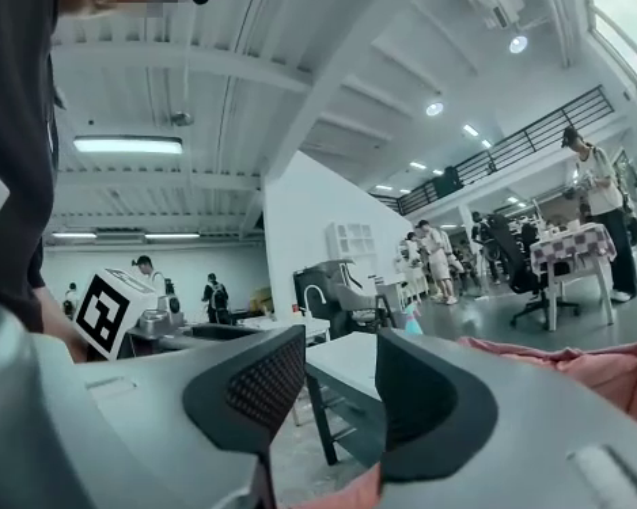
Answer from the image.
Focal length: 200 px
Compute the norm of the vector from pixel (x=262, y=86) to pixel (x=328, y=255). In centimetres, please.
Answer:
It's about 288.3 centimetres.
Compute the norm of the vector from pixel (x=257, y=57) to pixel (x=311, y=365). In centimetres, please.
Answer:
It's about 217.0 centimetres.
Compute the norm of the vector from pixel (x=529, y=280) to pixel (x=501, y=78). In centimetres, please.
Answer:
It's about 607.3 centimetres.
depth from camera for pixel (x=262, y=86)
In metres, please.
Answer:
1.505 metres.
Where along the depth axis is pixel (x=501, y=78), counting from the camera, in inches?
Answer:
Roughly 118.6 inches from the viewpoint.
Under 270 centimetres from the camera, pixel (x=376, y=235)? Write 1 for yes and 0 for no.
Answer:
0
